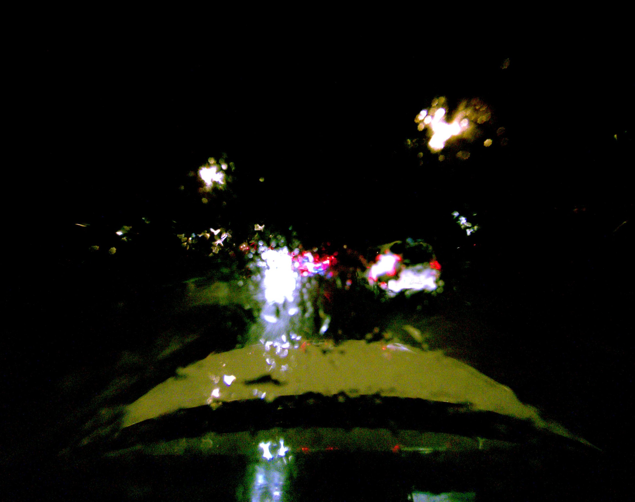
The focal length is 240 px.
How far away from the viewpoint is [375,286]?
7402 mm

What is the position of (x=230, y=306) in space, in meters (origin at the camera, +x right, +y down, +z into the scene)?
(-2.40, 1.47, 6.27)

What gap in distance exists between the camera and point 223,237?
29.7 metres

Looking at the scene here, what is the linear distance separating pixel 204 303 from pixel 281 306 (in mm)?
2996

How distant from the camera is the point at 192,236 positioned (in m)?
18.6

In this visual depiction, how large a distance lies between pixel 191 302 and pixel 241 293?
2.17 metres

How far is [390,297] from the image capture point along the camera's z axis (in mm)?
6298

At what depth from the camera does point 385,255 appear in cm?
638

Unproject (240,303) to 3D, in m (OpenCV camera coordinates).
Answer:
(-2.80, 1.81, 8.14)

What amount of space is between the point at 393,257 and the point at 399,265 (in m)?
0.28

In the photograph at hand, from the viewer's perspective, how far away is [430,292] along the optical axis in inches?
224

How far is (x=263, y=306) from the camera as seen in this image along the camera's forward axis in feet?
24.5

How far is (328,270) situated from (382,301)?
644 cm

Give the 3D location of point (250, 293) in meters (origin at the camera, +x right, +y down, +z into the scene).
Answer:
(-3.18, 1.92, 10.60)

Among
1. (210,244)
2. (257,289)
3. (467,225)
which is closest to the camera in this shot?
(257,289)

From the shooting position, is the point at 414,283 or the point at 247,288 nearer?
the point at 414,283

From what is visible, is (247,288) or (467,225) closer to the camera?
(247,288)

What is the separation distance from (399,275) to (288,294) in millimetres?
5177

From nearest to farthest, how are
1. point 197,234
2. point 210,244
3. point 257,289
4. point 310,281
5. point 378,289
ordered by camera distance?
point 378,289, point 257,289, point 310,281, point 197,234, point 210,244

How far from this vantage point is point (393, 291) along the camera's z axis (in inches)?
249

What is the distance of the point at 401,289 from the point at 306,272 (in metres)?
6.92

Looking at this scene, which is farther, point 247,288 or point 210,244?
point 210,244

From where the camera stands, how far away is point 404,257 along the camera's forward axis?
20.7 feet
